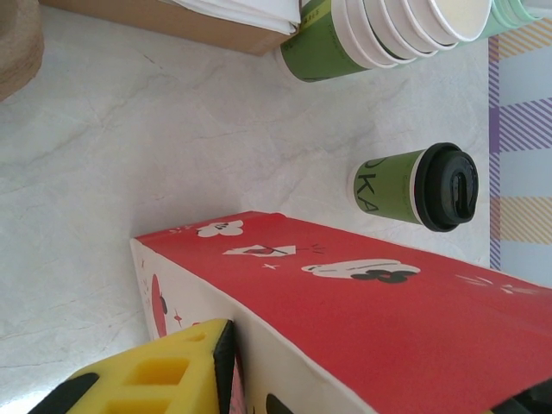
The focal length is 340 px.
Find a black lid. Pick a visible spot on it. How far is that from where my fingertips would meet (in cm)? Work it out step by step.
Where the fingertips would meet: at (274, 336), depth ≈ 9.3 cm
Black lid: at (447, 183), depth ≈ 31.5 cm
Ahead = object depth - fingertip depth = 31.5 - 9.3 = 22.2 cm
Right of the fingertips ≈ 16.4 cm
Down from the fingertips ≈ -5.8 cm
Total distance = √(ahead² + right² + down²) = √(22.2² + 16.4² + (-5.8)²) = 28.2 cm
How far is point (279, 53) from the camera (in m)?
0.339
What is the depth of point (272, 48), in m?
0.315
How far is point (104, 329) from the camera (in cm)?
26.9
